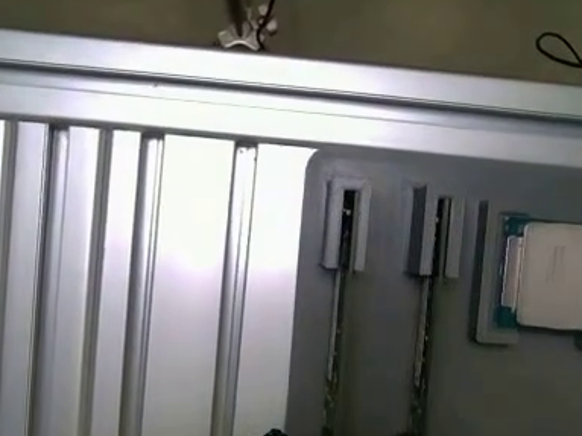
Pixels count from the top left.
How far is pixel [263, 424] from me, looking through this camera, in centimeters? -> 25 cm
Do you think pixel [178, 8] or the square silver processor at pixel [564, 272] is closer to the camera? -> the square silver processor at pixel [564, 272]
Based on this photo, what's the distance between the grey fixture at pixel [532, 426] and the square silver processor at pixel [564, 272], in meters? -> 0.07 m
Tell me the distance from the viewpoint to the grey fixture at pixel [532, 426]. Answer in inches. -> 10 in
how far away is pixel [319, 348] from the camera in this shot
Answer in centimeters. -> 24 cm
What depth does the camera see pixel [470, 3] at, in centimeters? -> 115 cm
